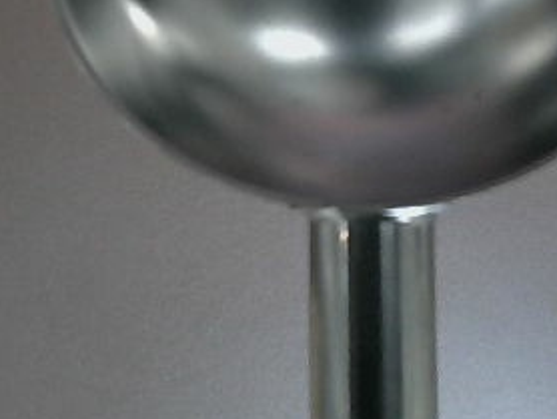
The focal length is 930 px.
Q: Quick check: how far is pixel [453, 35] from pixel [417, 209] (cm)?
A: 2.0cm.
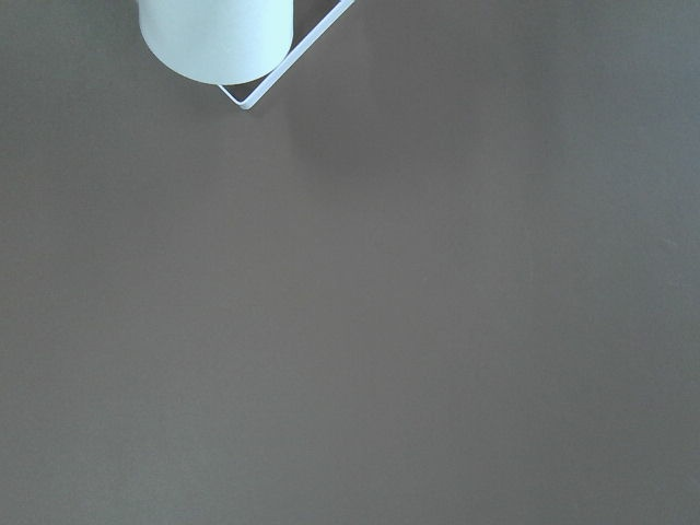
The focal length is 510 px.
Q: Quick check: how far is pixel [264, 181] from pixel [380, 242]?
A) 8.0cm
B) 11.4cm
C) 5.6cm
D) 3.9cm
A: A)
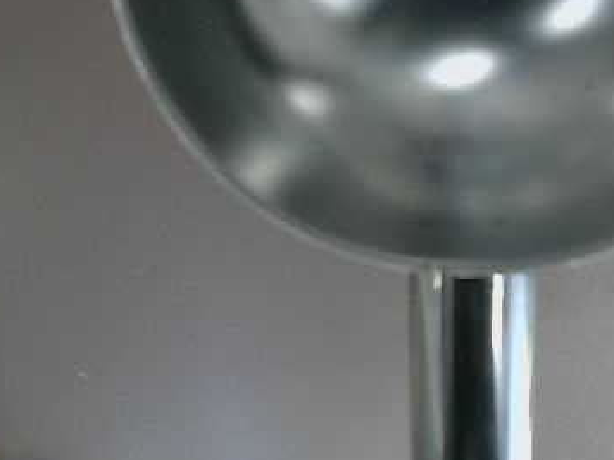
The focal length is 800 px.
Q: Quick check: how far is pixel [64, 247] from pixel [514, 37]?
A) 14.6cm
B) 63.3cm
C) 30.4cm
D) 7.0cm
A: C)
